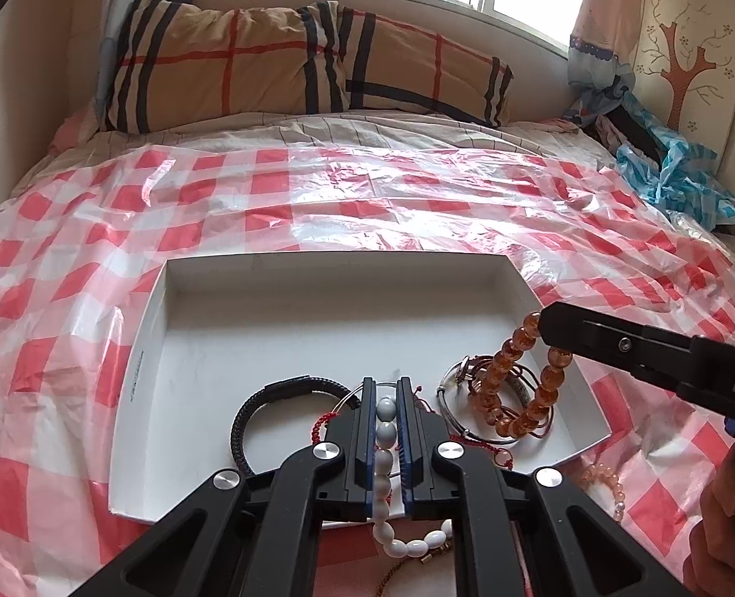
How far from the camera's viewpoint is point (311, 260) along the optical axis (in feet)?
0.778

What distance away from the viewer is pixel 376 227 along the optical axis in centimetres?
34.7

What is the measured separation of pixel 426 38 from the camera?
0.697 metres

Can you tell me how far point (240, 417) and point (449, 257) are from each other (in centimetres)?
19.7

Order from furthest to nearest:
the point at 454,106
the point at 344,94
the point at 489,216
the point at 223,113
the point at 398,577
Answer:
the point at 454,106 → the point at 344,94 → the point at 223,113 → the point at 489,216 → the point at 398,577

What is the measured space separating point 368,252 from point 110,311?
0.739ft

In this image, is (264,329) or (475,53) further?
(475,53)

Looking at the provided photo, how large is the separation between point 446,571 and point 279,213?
1.220 ft

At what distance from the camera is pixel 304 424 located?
6.88 inches

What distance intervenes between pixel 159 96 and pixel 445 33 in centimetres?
83.0

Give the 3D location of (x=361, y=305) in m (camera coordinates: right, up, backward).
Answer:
(-0.005, -0.005, -0.248)

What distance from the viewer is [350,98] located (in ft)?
2.378

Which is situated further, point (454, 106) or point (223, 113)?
point (454, 106)

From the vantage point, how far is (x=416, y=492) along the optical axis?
0.222ft

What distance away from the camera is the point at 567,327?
0.357ft

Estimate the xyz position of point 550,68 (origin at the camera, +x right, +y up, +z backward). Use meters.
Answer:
(0.702, 0.917, -0.871)

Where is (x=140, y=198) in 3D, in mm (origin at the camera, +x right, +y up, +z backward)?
(-343, 153, -382)

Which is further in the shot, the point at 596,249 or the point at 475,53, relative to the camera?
the point at 475,53

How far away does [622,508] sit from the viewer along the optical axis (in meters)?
0.134

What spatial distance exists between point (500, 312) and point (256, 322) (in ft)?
0.659

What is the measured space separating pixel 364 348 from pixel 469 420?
0.086 meters

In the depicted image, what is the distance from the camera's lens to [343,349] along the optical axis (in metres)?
0.218

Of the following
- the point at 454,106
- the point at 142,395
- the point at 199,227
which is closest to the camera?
the point at 142,395
